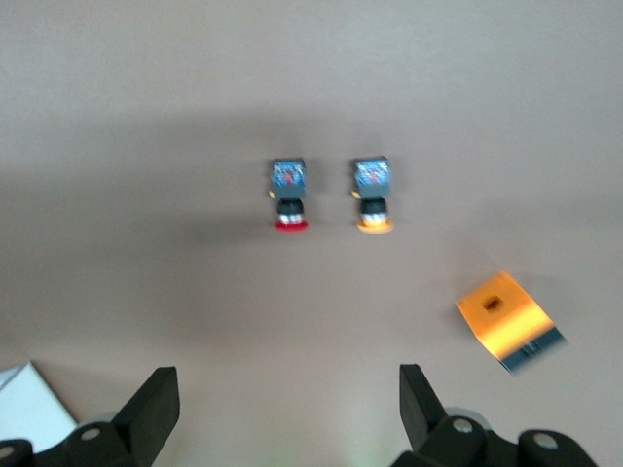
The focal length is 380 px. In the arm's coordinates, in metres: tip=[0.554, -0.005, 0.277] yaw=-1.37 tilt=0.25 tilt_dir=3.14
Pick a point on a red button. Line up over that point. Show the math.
Red button: pixel (289, 200)
Where the gripper would land: (313, 200)
Error right in the picture ≈ -0.025 m
Error up in the picture ≈ 0.005 m
Picture right, in the arm's axes = (cos(yaw), sin(yaw)) = (cos(-1.37), sin(-1.37)) = (0.199, -0.980)
Picture up, in the arm's axes = (-sin(yaw), cos(yaw)) = (0.980, 0.199)
Move = error right × picture right + error up × picture up = -0.025 × (0.199, -0.980) + 0.005 × (0.980, 0.199) = (0.000, 0.025) m
Goal = tip + move = (0.554, -0.005) + (0.000, 0.025) = (0.554, 0.020) m
Distance to move = √(0.000² + 0.025²) = 0.025 m
Lined up before moving (within 0.02 m)? 0.025 ≥ 0.02, so no
